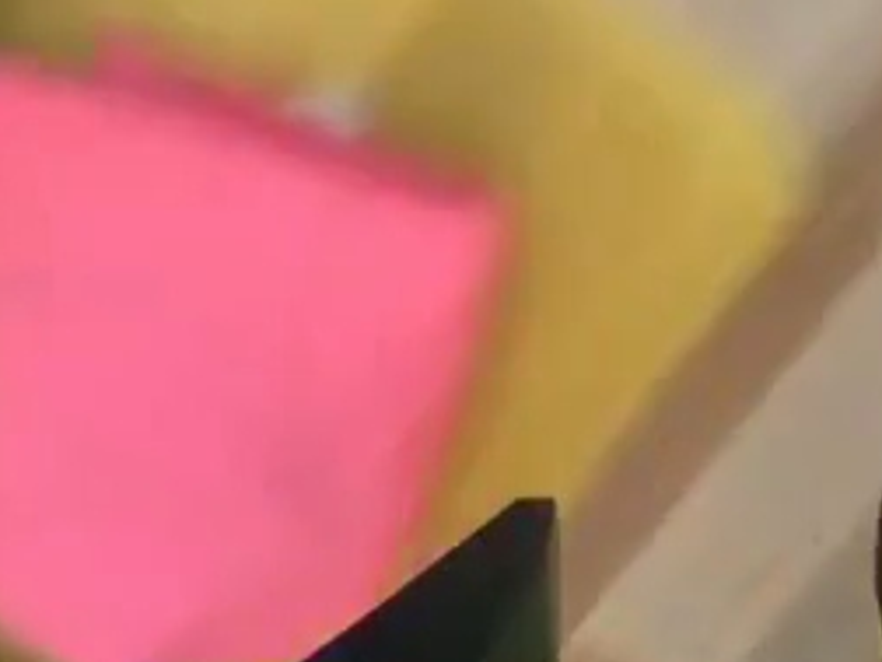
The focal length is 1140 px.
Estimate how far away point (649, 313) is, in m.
0.299
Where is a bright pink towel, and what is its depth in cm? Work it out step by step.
Pixel: (145, 404)
Edge pixels: (28, 645), (213, 90)
Size in the image = √((213 - 28)² + (645 - 90)²) = 585 px
Physical size ≈ 14.4 cm
Depth = focal length × physical size / size in the image = 1140 × 14.4 / 585 = 28.1 cm
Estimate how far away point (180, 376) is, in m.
0.270
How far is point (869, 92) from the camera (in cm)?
28.8
